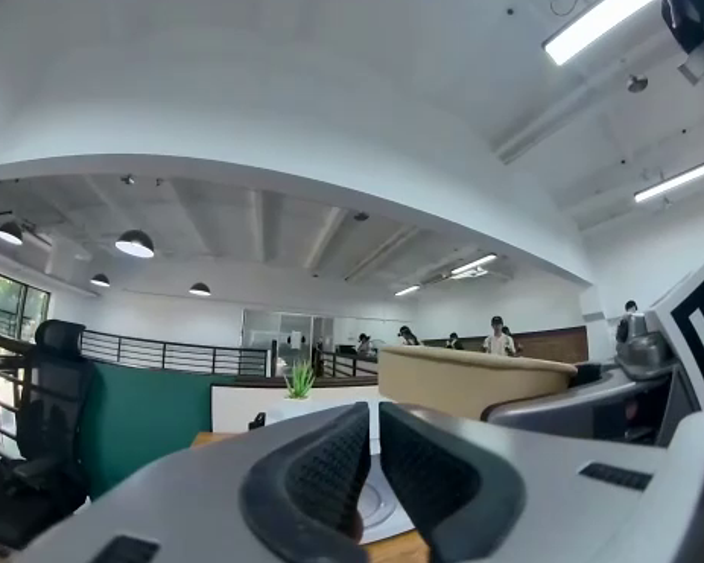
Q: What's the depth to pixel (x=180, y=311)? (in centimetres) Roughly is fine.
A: Its depth is about 493 cm.
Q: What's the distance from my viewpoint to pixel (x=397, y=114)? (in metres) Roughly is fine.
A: Close to 1.83 m.
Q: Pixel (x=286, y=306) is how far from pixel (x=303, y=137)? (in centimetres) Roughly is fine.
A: Best guess: 462 cm.
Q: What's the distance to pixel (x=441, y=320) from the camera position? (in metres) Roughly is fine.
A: Maybe 5.71 m.
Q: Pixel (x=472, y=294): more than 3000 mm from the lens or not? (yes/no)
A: yes
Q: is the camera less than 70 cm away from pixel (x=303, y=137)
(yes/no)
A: no
